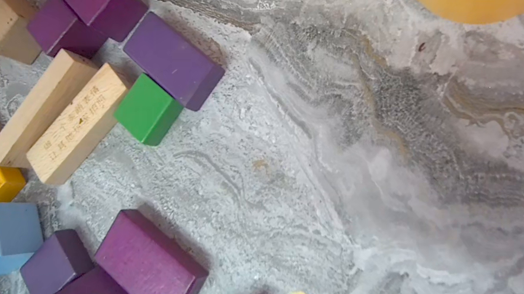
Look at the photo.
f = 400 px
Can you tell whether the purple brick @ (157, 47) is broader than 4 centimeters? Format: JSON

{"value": false}

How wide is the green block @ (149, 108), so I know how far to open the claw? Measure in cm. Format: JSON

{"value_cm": 3.3}

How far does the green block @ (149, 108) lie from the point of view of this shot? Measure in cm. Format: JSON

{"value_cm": 23.4}

